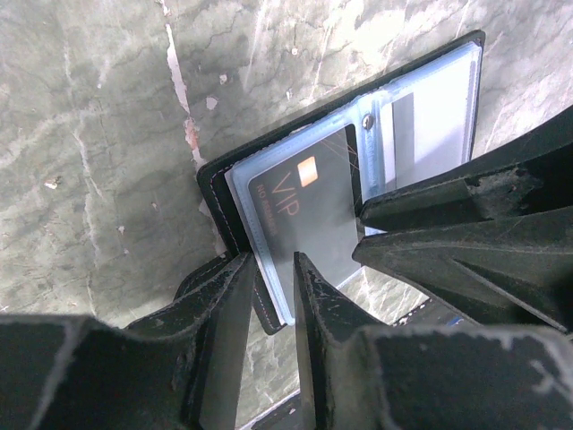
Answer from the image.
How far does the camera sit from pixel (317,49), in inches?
~5.1 in
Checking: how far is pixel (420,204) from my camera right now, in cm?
~15.5 cm
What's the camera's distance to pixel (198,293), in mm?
~96 mm
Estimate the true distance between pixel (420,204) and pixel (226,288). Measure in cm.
~9.7 cm
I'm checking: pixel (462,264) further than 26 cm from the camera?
nope
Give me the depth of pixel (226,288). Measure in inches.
~4.0 in
